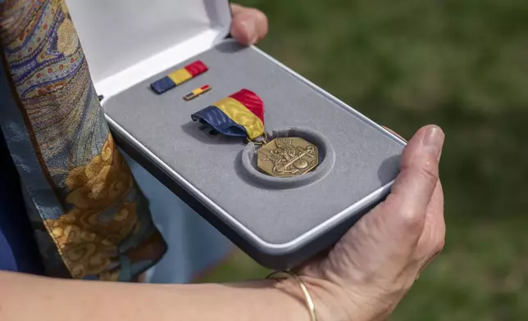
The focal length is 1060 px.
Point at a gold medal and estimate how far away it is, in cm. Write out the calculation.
Location: (252, 129)
Opposite edges: (214, 103), (312, 169)
Size in the image = √((312 - 214)² + (169 - 103)²) = 118 px
Real size ≈ 5.9 cm
Depth = focal length × real size / size in the image = 1060 × 5.9 / 118 = 53.0 cm
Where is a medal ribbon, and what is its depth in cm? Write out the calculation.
Location: (235, 115)
Opposite edges: (191, 115), (263, 115)
Size in the image = 263 - 191 = 72 px
Real size ≈ 3.6 cm
Depth = focal length × real size / size in the image = 1060 × 3.6 / 72 = 53.0 cm
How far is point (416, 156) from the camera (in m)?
0.511
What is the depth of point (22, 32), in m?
0.470
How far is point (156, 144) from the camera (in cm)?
53.5
